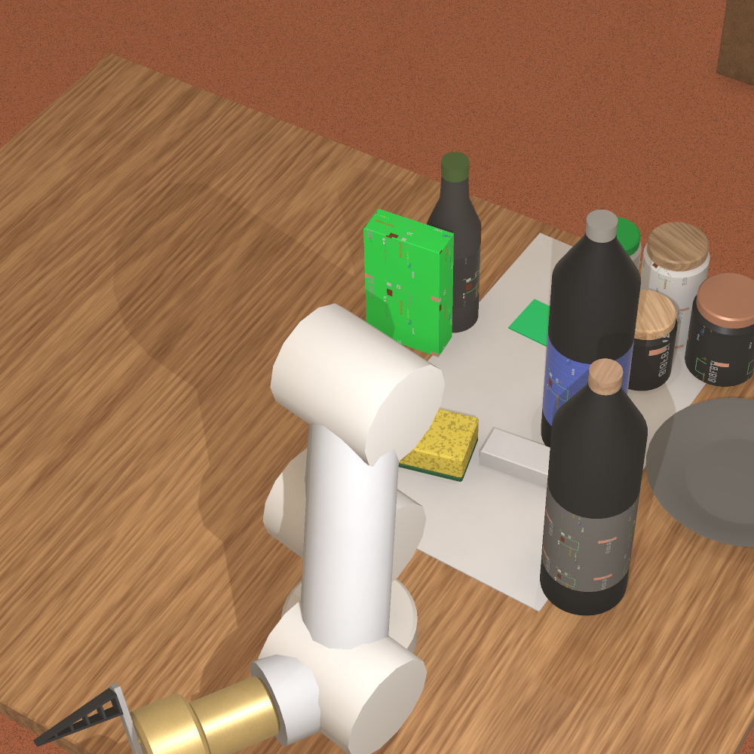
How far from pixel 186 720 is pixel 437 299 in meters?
0.643

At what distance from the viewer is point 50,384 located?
208.2 centimetres

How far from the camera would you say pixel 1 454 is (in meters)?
2.014

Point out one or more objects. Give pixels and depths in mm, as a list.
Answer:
- jar (722, 331): 1995 mm
- box (409, 281): 2033 mm

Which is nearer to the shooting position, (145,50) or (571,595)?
(571,595)

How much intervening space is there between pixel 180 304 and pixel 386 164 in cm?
34.1

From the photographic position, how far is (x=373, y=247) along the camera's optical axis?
2023 mm

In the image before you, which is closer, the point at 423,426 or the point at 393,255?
the point at 423,426

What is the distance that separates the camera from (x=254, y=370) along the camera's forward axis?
82.36 inches

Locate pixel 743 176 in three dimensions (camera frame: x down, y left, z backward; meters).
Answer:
(-0.392, -0.716, -3.649)

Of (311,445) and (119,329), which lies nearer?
(311,445)

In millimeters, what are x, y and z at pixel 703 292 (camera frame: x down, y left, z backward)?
(-91, -352, -2009)

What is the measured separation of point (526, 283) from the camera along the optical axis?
2.176 m

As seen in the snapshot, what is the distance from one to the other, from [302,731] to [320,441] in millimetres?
249

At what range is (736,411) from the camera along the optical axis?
6.619ft

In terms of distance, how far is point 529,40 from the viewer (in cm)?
395.5

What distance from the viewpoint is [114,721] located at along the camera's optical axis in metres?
1.784

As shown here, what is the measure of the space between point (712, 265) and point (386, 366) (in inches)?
80.36
